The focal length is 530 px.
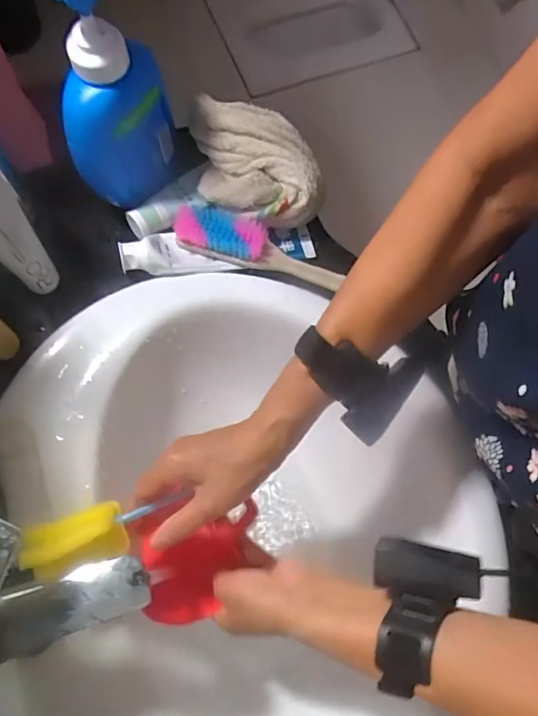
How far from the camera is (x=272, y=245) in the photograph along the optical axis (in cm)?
56.2

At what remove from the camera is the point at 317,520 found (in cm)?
59.0

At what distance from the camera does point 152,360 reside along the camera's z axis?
0.56 m

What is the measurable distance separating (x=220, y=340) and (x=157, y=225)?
13.5 cm

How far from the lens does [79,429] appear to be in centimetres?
50.0

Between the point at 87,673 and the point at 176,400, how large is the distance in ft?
0.94

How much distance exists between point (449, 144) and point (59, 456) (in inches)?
16.02

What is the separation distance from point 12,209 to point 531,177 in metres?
0.38

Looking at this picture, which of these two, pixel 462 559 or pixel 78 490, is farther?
pixel 78 490

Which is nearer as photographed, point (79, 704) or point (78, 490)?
point (79, 704)

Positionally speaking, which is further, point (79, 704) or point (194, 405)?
point (194, 405)

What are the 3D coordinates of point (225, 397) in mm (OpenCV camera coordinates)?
(-51, 49, 609)

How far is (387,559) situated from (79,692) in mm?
278

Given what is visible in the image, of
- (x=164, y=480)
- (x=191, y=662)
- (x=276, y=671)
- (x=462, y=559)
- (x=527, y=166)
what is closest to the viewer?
(x=527, y=166)

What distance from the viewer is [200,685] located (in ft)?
1.50

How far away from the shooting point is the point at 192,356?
1.875 feet

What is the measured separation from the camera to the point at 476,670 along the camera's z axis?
28.6 centimetres

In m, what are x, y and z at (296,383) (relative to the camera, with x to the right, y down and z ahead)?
(0.019, 0.019, 0.361)

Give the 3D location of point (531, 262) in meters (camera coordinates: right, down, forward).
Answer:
(0.133, -0.047, 0.271)

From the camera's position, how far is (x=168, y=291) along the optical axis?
53.9 cm

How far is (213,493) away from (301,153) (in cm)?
35.0

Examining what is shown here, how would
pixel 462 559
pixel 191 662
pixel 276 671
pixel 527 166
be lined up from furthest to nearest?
pixel 276 671 > pixel 191 662 > pixel 462 559 > pixel 527 166

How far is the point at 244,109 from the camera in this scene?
1.775 feet
